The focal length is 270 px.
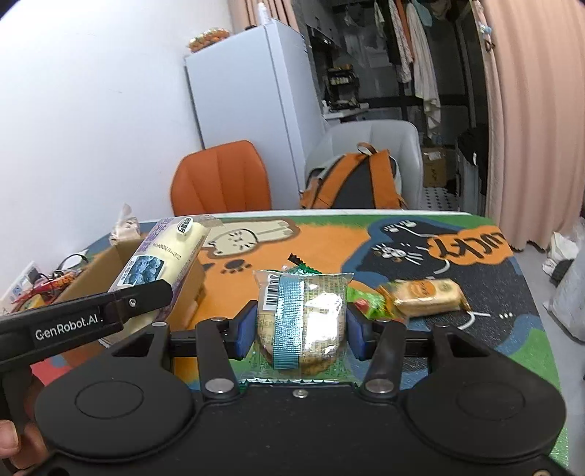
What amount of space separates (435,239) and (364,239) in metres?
0.123

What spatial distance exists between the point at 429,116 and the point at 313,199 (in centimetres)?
204.3

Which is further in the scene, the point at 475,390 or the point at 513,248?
the point at 513,248

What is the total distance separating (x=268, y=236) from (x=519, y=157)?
1509 millimetres

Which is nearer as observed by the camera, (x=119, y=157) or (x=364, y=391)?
(x=364, y=391)

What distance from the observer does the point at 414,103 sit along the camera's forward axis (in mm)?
2644

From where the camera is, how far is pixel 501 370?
0.051 metres

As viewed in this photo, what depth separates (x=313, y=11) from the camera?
1718 mm

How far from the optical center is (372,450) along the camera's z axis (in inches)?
1.46

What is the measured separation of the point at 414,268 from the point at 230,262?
1.009ft

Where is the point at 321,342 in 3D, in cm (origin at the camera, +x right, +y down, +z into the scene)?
(1.0, 4.3, 11.0)

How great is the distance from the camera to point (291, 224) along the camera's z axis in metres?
0.578

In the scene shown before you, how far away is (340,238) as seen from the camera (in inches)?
18.98

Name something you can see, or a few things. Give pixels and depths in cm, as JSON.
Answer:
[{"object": "yellow wafer packet", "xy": [426, 297], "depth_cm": 26.7}, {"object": "green wrapper", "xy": [366, 302], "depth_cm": 28.1}]

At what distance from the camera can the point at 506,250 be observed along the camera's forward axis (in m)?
0.342

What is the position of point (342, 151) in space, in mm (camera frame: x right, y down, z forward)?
(162, -336, 976)

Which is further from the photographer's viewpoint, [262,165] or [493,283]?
[262,165]

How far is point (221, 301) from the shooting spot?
1.239 feet
